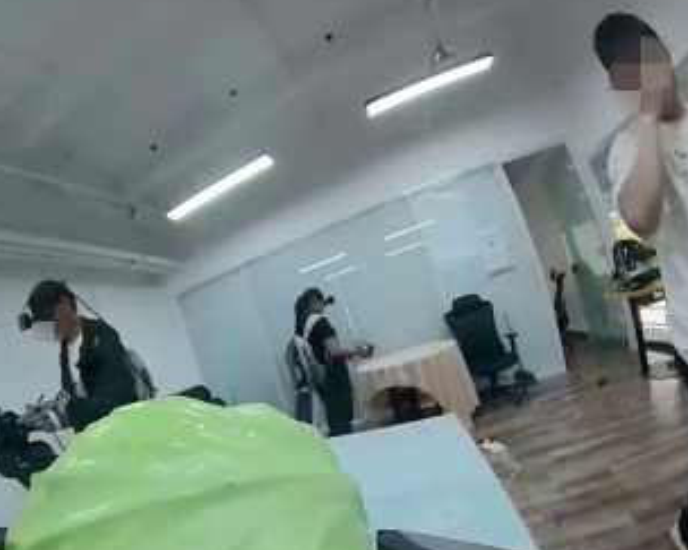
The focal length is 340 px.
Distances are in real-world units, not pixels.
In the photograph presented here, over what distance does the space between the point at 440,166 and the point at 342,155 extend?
1.082 m

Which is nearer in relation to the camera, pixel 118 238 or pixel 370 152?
pixel 118 238

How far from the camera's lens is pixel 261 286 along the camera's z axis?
4109 millimetres

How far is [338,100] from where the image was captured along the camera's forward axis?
385.2 centimetres

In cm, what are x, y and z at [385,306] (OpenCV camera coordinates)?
(46.3, 33.9, 395.8)

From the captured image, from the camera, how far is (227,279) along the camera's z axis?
4159 millimetres

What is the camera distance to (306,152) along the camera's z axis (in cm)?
422.8

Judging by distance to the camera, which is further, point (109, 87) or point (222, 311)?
point (222, 311)

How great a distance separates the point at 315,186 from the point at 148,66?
224.1 cm

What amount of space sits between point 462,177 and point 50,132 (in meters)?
4.115

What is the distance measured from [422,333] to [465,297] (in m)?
0.582

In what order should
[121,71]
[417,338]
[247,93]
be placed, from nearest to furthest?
[121,71] < [247,93] < [417,338]

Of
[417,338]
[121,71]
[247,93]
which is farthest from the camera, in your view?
[417,338]

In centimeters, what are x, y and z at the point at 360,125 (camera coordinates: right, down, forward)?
(26.3, -173.8, 419.7)

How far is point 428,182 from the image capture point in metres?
4.086

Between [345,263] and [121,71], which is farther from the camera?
[345,263]

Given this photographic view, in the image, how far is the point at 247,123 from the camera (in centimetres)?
336.3

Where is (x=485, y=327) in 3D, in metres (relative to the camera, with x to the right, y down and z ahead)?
(1.441, 0.471, 3.618)

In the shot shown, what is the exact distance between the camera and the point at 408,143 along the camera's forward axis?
4.144 metres

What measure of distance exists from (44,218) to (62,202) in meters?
0.354

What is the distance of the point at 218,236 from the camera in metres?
4.230

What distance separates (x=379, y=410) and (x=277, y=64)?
3.414m

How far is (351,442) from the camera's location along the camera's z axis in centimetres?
116.0
